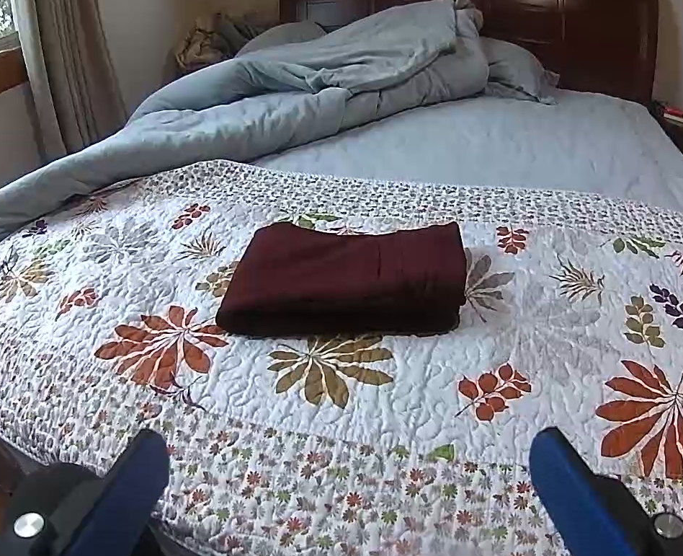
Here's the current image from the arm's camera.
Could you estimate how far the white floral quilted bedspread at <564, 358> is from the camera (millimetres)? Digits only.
461
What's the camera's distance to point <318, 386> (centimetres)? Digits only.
46.8
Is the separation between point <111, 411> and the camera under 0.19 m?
No.
